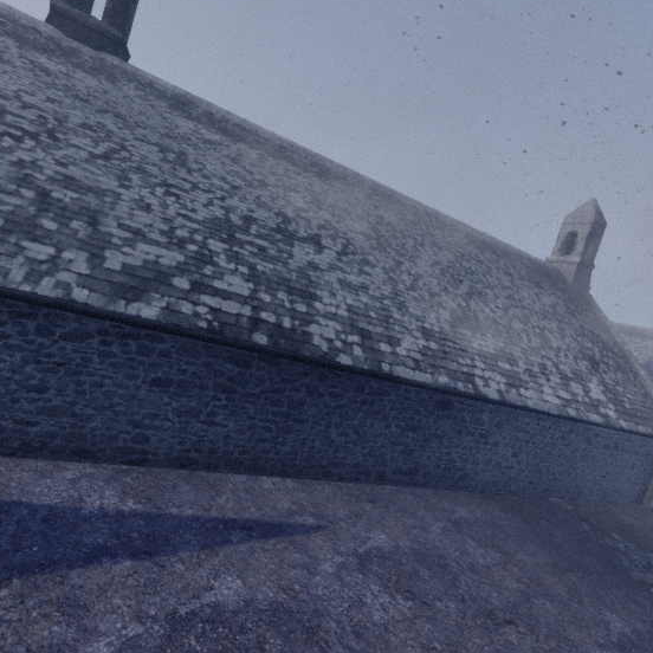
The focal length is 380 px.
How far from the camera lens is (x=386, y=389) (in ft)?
30.8

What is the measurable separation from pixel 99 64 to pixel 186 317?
30.0 feet

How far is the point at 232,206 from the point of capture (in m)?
9.99

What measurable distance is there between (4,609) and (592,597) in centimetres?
999

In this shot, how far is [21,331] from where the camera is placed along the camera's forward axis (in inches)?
251

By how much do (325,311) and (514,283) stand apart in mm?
10384

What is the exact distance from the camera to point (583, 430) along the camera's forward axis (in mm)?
12760

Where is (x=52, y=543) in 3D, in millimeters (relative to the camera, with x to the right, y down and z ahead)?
(-3710, 2934, 5297)

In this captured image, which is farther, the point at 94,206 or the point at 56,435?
the point at 94,206

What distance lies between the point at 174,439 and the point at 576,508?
1287 cm

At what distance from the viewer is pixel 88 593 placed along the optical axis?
15.7ft

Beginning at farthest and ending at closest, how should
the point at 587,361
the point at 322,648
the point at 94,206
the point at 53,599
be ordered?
the point at 587,361 > the point at 94,206 > the point at 322,648 > the point at 53,599

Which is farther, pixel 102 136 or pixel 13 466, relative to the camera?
pixel 102 136

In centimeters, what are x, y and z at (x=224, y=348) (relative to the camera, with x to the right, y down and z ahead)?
(-206, 43, 769)

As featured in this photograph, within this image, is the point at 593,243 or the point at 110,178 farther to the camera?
the point at 593,243

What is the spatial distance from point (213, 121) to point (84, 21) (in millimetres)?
4143

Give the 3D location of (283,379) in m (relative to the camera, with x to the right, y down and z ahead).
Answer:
(-0.93, 1.13, 8.29)

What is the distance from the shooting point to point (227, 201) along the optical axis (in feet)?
32.9

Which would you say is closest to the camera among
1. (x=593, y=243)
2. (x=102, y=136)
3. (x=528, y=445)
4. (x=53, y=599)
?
(x=53, y=599)

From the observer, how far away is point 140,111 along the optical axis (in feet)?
35.0

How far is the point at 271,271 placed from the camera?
30.0 feet

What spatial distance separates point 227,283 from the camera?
828 centimetres

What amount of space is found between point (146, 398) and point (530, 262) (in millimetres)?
18064
